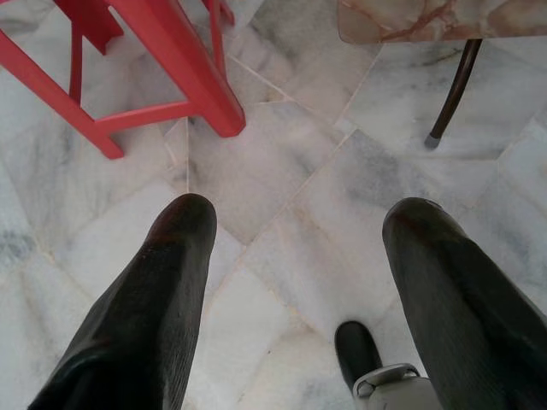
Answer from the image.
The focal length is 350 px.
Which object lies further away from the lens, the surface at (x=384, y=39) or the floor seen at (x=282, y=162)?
The floor seen at (x=282, y=162) is the more distant one.
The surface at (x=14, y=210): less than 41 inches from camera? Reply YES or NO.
YES
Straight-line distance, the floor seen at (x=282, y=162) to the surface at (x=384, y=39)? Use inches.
That's roughly 12.5 inches.
